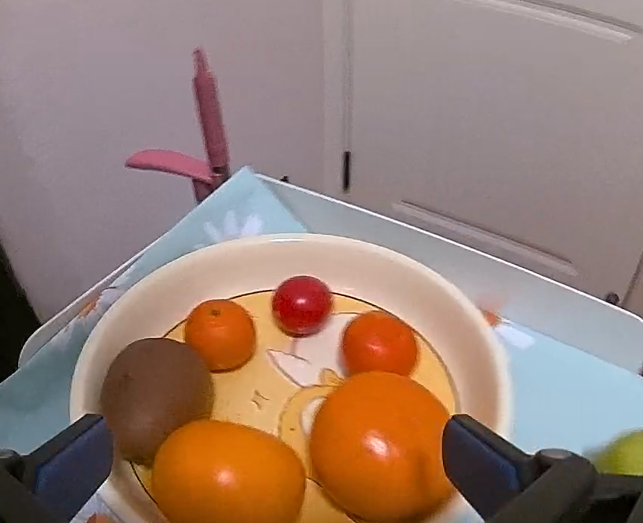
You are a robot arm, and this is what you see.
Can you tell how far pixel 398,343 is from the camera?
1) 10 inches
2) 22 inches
1
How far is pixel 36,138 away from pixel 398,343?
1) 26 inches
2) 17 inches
1
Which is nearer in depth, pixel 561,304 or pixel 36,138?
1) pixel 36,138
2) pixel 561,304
2
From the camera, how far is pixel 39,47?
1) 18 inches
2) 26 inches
2
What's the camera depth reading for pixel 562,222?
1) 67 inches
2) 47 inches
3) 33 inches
2
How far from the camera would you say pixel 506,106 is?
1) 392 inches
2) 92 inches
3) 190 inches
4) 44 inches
4
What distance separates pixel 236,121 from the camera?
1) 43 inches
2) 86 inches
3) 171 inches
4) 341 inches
1
